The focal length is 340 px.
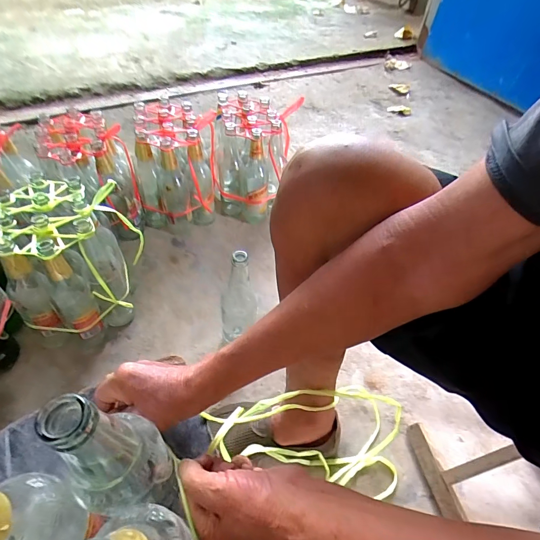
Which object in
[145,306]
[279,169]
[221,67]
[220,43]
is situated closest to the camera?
[145,306]

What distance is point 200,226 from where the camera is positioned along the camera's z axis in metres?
1.009

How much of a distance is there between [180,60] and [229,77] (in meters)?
0.303

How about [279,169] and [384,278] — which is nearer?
[384,278]

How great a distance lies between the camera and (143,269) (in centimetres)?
90.5

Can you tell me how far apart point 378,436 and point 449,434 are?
152mm

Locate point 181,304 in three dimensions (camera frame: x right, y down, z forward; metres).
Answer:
(-0.211, 0.082, 0.824)

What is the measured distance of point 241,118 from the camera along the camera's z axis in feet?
3.098

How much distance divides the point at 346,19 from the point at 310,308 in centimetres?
264.4

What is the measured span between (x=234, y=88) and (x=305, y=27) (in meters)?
0.921

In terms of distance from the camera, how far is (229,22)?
228.1 cm

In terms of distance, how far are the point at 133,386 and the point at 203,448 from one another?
0.414ft

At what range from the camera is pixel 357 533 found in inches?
9.92

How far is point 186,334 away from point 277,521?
54.2 centimetres

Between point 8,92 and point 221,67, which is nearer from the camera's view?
point 8,92

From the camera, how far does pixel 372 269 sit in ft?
0.951

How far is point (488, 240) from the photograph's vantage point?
237 mm

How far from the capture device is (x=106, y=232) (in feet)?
2.397

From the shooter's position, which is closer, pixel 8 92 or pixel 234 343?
pixel 234 343

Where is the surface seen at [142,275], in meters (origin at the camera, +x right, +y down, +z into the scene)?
(-0.332, 0.013, 0.894)

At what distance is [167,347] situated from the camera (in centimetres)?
75.6

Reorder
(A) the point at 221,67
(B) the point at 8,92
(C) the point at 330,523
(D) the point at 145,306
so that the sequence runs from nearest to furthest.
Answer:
(C) the point at 330,523, (D) the point at 145,306, (B) the point at 8,92, (A) the point at 221,67

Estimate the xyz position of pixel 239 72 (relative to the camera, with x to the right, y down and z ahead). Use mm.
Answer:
(-153, -996, 1737)
